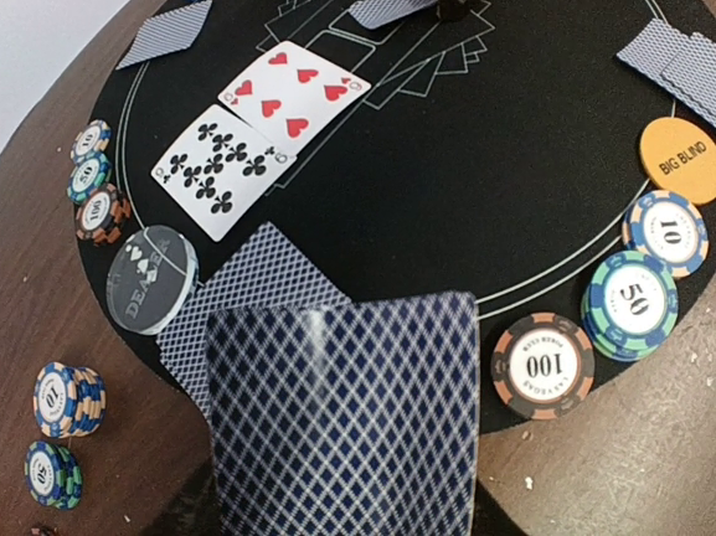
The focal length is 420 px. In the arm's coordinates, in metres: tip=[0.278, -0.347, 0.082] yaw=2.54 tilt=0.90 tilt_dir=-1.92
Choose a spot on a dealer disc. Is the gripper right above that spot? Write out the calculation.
Dealer disc: pixel (152, 278)
Where the gripper would land: (334, 466)
Offset right in the image ≈ -0.119 m
Offset up in the image ≈ 0.083 m
Image right, in the arm's axes = (cos(yaw), sin(yaw)) = (cos(2.54), sin(2.54)) = (-0.824, 0.566)
Image up, in the arm's axes = (-sin(yaw), cos(yaw)) = (-0.566, -0.824)
Move = offset right * image right + offset up * image up = -0.119 * (-0.824, 0.566) + 0.083 * (-0.566, -0.824) = (0.051, -0.136) m
Target = tip + move = (0.278, -0.347) + (0.051, -0.136) = (0.329, -0.483) m
Length of the move = sqrt(0.051^2 + (-0.136)^2) = 0.145 m
Lined up (within 0.02 m)? 0.145 >= 0.02, so no
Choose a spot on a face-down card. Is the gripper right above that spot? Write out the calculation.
Face-down card: pixel (344, 424)
Where the gripper would land: (334, 466)
Offset right in the image ≈ 0.014 m
Offset up in the image ≈ 0.010 m
Image right, in the arm's axes = (cos(yaw), sin(yaw)) = (cos(2.54), sin(2.54)) = (-0.824, 0.566)
Image up, in the arm's axes = (-sin(yaw), cos(yaw)) = (-0.566, -0.824)
Move = offset right * image right + offset up * image up = 0.014 * (-0.824, 0.566) + 0.010 * (-0.566, -0.824) = (-0.017, 0.000) m
Target = tip + move = (0.278, -0.347) + (-0.017, 0.000) = (0.261, -0.347) m
Length of the move = sqrt((-0.017)^2 + 0.000^2) = 0.017 m
Lined up (within 0.02 m)? 0.017 < 0.02, so yes
